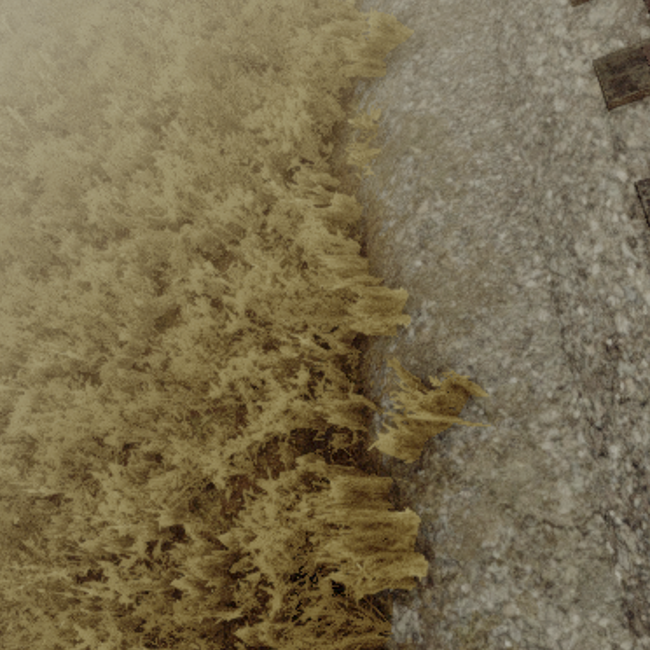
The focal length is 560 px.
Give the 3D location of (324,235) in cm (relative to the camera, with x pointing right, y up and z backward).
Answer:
(1, 71, -455)

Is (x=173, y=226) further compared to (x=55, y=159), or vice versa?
(x=55, y=159)

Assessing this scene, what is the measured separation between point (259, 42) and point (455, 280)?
3985 mm

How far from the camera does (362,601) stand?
334 centimetres

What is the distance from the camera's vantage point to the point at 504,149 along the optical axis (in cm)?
385

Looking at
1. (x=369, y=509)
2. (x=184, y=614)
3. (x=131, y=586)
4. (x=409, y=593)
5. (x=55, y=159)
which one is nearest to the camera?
(x=409, y=593)

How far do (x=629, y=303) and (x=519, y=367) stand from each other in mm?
671

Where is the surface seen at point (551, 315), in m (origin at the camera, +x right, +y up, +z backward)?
(1.33, 0.05, -3.17)

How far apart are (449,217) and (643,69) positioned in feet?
4.77

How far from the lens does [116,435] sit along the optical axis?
14.6ft

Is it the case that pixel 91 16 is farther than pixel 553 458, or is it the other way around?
pixel 91 16

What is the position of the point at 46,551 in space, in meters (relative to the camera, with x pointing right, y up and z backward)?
(-2.23, -1.84, -4.64)

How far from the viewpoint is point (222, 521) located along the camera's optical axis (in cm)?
427

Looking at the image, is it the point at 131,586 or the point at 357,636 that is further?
the point at 131,586

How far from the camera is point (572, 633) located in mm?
2447

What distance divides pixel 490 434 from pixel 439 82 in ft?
9.44

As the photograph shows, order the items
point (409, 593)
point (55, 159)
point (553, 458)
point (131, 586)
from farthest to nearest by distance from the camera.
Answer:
point (55, 159)
point (131, 586)
point (409, 593)
point (553, 458)

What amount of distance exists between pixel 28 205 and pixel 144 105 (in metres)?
2.03

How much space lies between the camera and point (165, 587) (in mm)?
4063

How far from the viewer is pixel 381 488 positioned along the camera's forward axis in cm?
339

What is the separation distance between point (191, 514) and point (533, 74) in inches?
162

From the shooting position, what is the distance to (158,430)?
15.5ft

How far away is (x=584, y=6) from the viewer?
12.7ft
